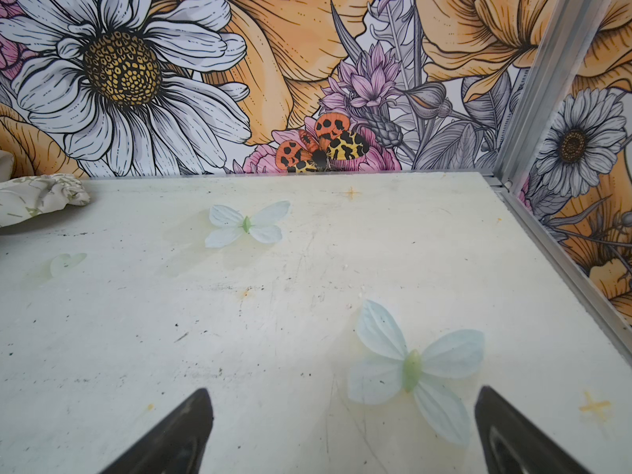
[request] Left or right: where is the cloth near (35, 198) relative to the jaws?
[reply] Left
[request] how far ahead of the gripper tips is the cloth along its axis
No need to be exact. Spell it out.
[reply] Twenty-three centimetres
